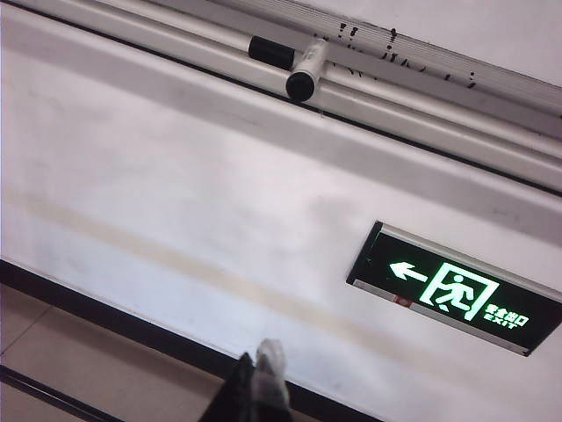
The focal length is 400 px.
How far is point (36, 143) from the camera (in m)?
0.668
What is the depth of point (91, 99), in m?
0.579
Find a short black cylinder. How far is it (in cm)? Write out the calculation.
Position in the image: (270, 52)
Endpoints: (249, 45), (294, 60)
Apparent span = √((294 - 249)² + (60 - 45)²) = 47 px
True span ≈ 3.4 cm
Depth = focal length · true span / apparent span = 400 · 3.4 / 47 = 28.9 cm
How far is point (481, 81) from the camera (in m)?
0.289
